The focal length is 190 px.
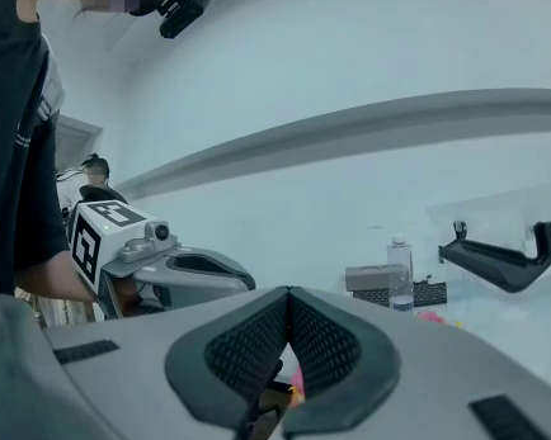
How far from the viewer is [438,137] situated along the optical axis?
62.9 centimetres

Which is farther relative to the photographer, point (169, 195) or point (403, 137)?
point (169, 195)

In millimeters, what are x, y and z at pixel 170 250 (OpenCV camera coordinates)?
(-118, 36, 207)

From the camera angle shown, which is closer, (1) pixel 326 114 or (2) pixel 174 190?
(1) pixel 326 114

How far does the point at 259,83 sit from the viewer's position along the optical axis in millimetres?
896

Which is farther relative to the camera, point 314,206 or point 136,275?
point 314,206

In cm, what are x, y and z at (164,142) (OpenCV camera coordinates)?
(-85.9, -56.7, 129.4)

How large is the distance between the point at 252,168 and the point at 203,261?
0.947m

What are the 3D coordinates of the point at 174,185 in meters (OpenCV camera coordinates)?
(-0.804, -0.256, 1.428)

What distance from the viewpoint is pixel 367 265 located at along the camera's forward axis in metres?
0.799

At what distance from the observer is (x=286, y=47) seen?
819 mm

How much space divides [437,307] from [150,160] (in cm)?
189.9

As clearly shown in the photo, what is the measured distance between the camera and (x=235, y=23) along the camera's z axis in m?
1.006

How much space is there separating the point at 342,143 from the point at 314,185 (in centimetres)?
24.8

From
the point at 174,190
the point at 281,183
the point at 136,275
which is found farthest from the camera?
the point at 174,190

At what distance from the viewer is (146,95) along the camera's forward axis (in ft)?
4.983

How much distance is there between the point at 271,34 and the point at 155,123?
3.831 feet

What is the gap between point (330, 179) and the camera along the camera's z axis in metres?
0.874

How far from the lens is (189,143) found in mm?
1142

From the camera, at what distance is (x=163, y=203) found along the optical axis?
1.501 meters

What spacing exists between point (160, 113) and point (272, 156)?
3.777 feet

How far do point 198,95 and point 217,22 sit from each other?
2.621ft

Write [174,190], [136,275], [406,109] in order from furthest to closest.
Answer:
[174,190]
[406,109]
[136,275]
